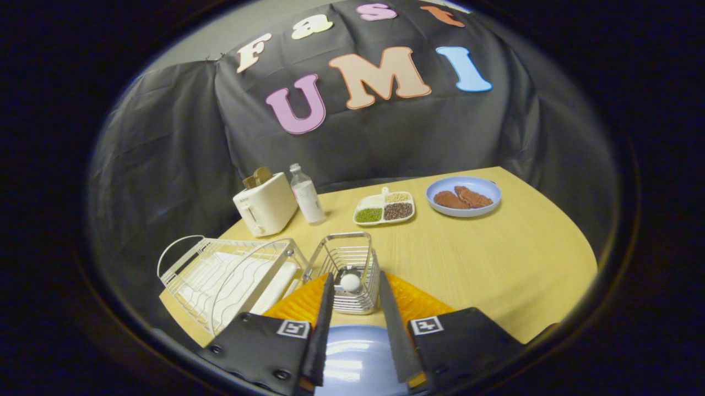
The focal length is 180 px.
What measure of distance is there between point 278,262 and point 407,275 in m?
0.213

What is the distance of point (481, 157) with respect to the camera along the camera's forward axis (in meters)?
0.548

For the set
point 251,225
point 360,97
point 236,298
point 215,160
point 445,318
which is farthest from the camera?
point 215,160

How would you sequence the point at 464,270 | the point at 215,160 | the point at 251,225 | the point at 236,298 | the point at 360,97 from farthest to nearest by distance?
the point at 215,160 > the point at 360,97 > the point at 251,225 > the point at 236,298 > the point at 464,270

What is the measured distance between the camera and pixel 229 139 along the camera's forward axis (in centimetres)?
80.4

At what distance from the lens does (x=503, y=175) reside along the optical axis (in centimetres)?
44.0

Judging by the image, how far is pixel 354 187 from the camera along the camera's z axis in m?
0.791

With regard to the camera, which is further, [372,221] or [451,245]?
[372,221]

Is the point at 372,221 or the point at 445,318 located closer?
the point at 445,318

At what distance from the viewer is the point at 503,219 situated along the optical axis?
0.294 metres

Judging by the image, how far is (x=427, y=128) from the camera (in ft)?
1.913

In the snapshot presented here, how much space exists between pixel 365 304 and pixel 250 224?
0.445 meters

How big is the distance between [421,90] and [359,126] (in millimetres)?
300

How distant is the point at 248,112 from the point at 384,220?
915 millimetres

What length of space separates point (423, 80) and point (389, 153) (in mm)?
387

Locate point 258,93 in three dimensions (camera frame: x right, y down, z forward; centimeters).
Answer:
(-49.9, -64.9, 64.0)

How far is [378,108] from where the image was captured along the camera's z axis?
59.2cm

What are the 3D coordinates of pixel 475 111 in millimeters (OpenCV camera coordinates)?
(450, -406, 477)

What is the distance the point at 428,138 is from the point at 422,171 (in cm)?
15.7

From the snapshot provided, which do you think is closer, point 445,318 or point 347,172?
point 445,318

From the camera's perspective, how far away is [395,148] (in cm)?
65.9

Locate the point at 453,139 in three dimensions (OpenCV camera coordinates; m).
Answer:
(0.363, -0.283, 0.567)

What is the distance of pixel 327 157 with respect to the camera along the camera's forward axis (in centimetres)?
74.7
